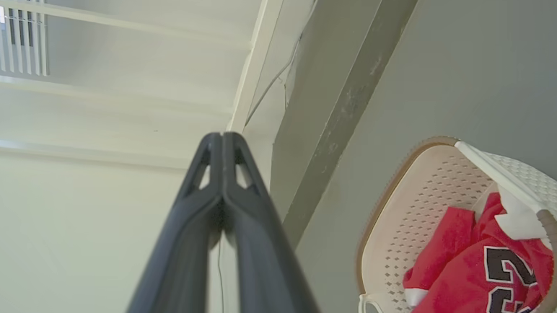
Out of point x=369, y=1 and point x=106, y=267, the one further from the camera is point x=106, y=267.
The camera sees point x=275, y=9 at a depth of 80.4 centimeters.
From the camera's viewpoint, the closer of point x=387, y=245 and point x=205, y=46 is point x=387, y=245.
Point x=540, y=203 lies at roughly 37.6 centimeters from the camera.
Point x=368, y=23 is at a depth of 75.4 centimeters.
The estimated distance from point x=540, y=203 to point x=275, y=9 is 62.1 centimeters.
